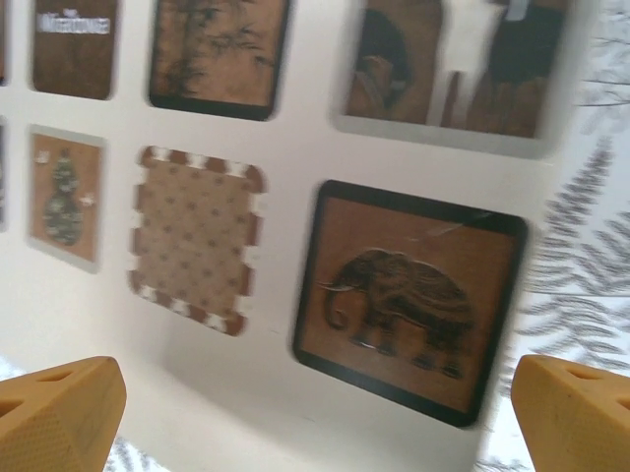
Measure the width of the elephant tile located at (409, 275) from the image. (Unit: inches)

1.5 inches

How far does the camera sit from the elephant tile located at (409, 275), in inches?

2.7 inches

